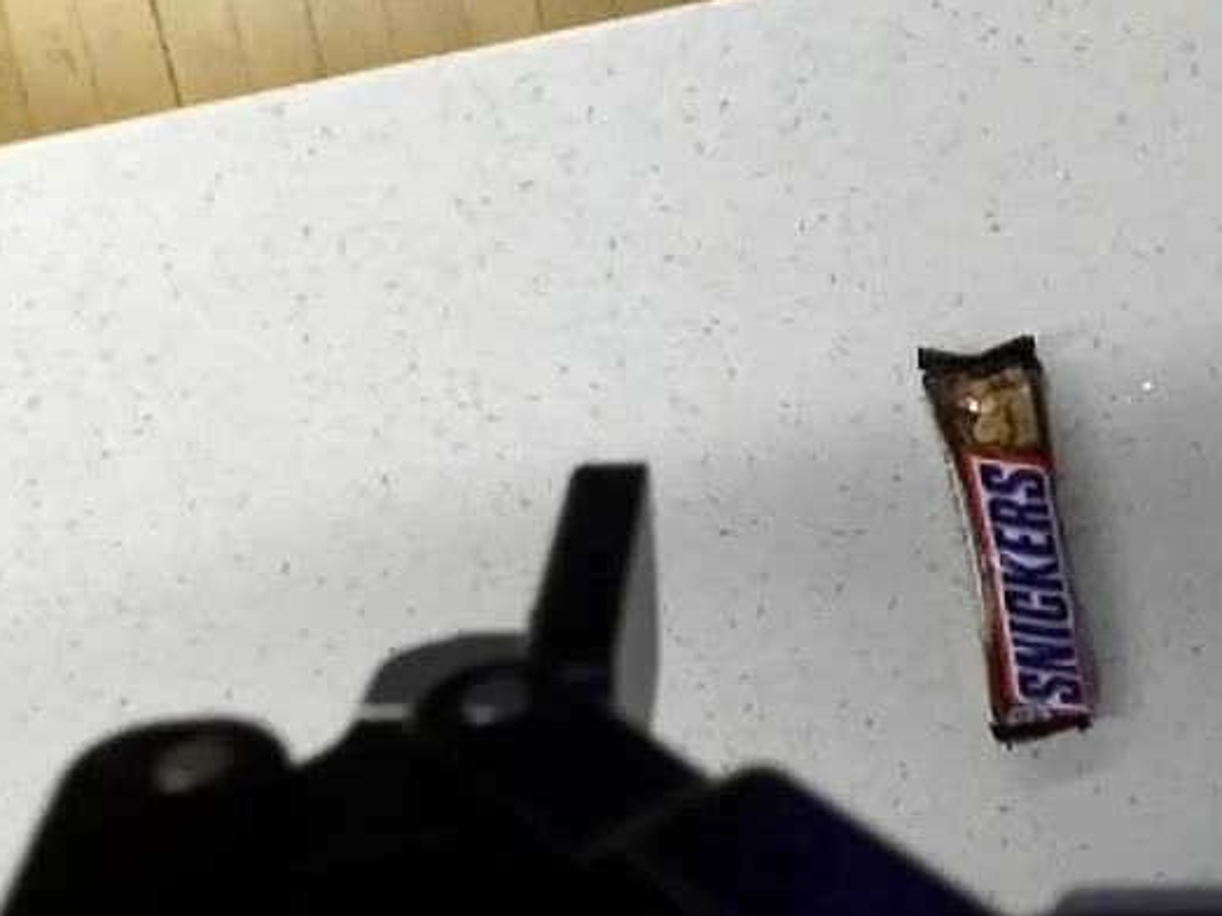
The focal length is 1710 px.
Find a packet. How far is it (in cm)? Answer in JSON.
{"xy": [1015, 545], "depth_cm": 48.0}
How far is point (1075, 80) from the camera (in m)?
0.48
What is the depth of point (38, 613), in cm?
50.3
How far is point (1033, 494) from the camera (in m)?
0.48
